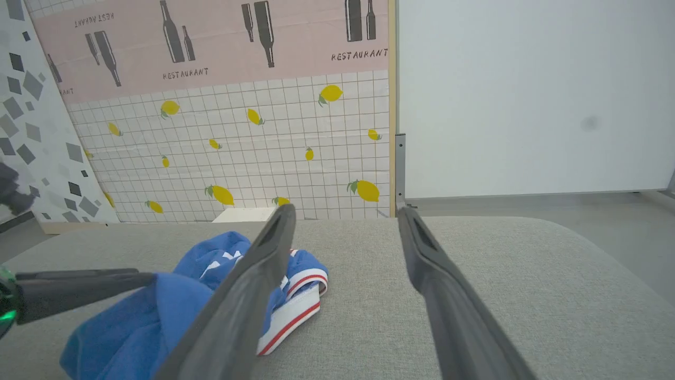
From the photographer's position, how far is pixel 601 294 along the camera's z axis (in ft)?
0.970

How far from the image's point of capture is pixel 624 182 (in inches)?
41.62

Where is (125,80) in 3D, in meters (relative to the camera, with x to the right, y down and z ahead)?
(-0.779, -0.396, 0.925)

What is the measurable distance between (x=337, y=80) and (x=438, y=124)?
46.7 cm

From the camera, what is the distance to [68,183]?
1.162m

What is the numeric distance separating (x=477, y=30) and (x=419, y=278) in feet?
3.626

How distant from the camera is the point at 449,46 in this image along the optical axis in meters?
0.934

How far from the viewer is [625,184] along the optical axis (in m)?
1.060

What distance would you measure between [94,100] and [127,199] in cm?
43.2

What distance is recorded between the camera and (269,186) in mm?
1038

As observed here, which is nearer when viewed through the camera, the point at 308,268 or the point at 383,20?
the point at 308,268

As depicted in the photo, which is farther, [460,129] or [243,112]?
[460,129]

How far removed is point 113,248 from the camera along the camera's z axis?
0.465 m

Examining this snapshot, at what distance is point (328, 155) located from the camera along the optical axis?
0.955 m

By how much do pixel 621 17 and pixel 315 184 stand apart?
47.87 inches

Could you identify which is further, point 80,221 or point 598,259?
point 80,221

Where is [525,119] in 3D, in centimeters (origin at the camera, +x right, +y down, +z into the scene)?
(73.4, -27.2, 100.6)

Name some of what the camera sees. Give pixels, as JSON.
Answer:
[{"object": "garment", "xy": [174, 301]}]
